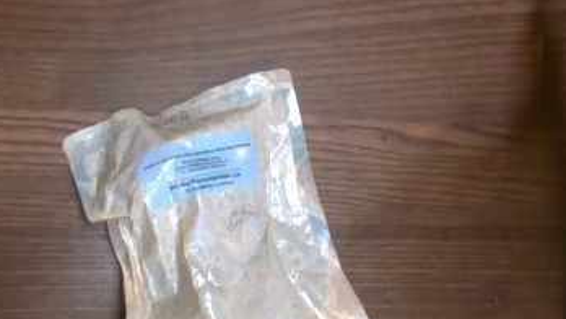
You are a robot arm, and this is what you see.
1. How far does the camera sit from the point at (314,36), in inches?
About 14.9 in from the camera.
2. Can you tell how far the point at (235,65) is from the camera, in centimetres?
35.5 cm from the camera.
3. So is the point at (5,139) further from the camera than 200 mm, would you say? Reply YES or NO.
YES
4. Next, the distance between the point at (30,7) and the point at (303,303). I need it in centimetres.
~24.8 cm
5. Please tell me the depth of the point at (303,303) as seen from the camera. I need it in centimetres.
Depth: 31.3 cm.
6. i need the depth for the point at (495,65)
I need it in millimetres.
Approximately 426 mm.
